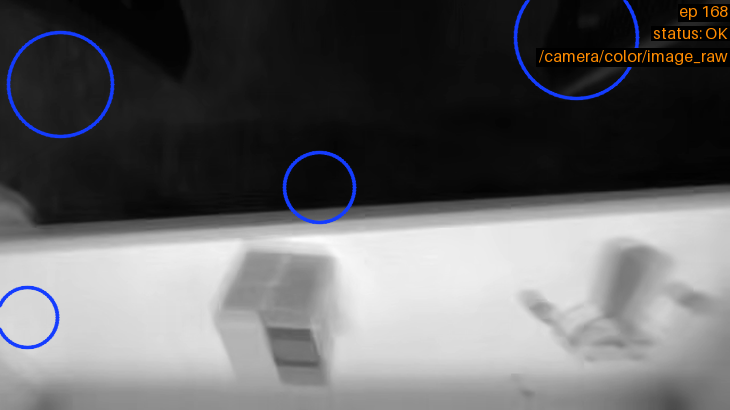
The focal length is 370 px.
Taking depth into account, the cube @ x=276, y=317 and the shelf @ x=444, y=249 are 9.7 centimetres apart.
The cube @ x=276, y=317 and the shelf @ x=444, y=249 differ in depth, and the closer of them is the cube.
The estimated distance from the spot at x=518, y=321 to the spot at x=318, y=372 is 13.1 centimetres.
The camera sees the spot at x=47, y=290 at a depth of 26.3 centimetres.
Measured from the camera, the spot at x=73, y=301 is 26.7 centimetres away.
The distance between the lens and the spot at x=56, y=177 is 30.7 centimetres.
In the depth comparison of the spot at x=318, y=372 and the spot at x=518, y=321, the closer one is the spot at x=318, y=372.
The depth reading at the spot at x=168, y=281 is 24.5 centimetres.
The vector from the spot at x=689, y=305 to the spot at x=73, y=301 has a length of 40.6 centimetres.
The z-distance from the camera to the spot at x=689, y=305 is 22.0 centimetres.
